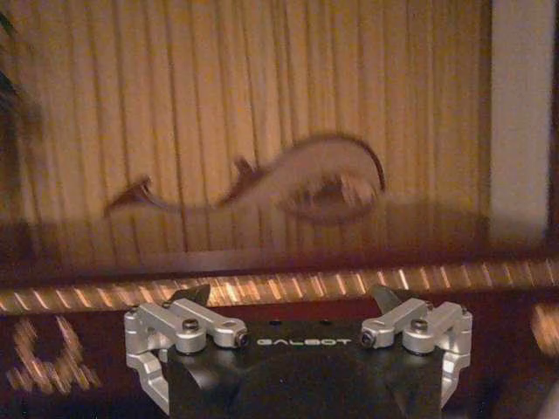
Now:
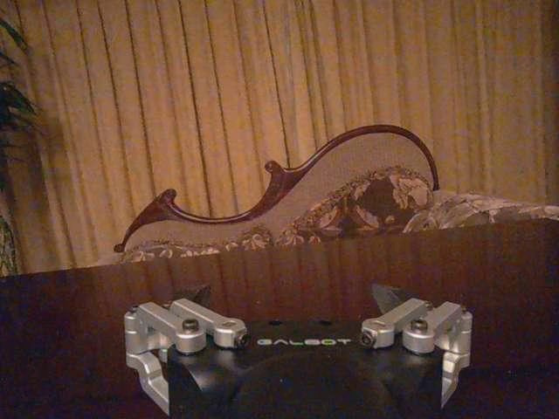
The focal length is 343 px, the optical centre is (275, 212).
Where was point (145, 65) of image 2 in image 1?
[128, 60]
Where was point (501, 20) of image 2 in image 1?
[449, 53]
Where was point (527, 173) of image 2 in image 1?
[466, 186]
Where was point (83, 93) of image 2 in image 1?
[65, 81]
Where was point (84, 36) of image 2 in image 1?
[70, 26]
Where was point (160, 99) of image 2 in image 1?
[140, 93]
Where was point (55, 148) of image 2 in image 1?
[32, 132]
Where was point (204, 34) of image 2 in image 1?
[187, 37]
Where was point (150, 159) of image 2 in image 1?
[127, 149]
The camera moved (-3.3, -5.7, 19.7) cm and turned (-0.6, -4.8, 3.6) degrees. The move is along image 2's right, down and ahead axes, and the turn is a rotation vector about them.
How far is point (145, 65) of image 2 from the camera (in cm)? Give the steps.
In image 1: (128, 60)
Lens distortion: small
Without the rotation = (128, 60) rotated by (0.6, 4.8, -3.6) degrees = (151, 69)
Parallax in x = 151 - 145 = 6 px, too small to triangulate
Depth ≈ 222.7 cm
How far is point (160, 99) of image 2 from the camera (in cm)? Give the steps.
In image 1: (140, 93)
Lens distortion: small
Without the rotation = (140, 93) rotated by (0.6, 4.8, -3.6) degrees = (165, 100)
Parallax in x = 165 - 160 = 5 px, too small to triangulate
Depth ≈ 224.9 cm
